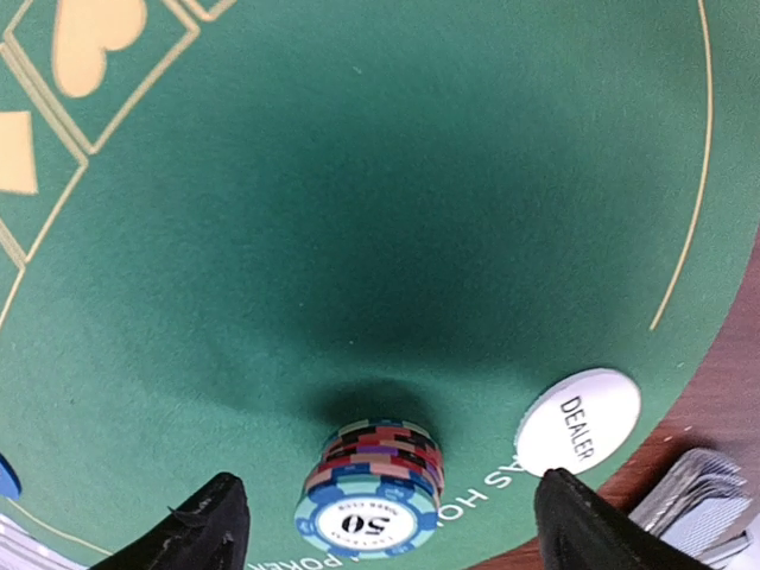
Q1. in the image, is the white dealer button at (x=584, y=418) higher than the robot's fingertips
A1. Yes

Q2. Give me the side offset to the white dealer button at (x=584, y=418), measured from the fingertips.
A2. Right 6.5 centimeters

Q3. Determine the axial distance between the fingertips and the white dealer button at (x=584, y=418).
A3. Roughly 2.8 centimeters

